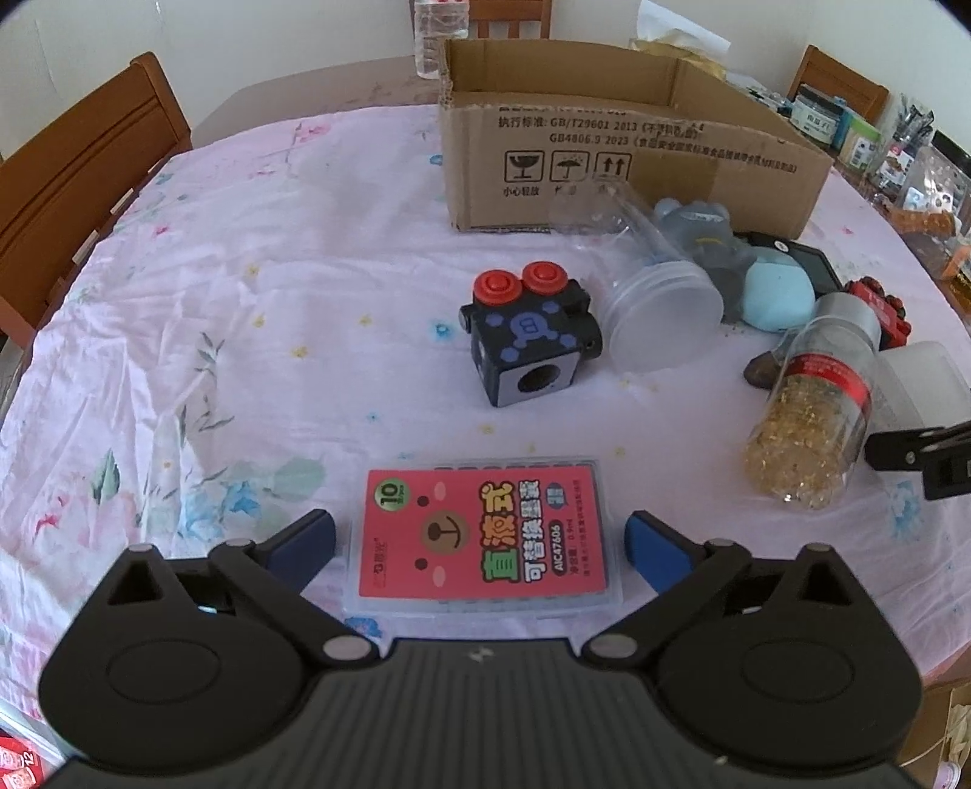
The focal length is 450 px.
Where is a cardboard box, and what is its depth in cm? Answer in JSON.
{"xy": [537, 119], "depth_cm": 18.3}
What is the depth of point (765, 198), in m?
0.22
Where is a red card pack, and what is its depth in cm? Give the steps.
Location: (514, 532)
Endpoints: (361, 537), (601, 530)
Size in the image = sqrt((601 - 361)^2 + (537 - 530)^2) = 240 px
Physical size ≈ 8.3 cm
Distance = focal length * physical size / size in the image = 450 * 8.3 / 240 = 15.6 cm
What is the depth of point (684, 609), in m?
0.07
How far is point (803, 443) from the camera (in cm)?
12.9
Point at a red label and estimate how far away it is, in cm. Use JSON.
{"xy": [817, 365], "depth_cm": 13.5}
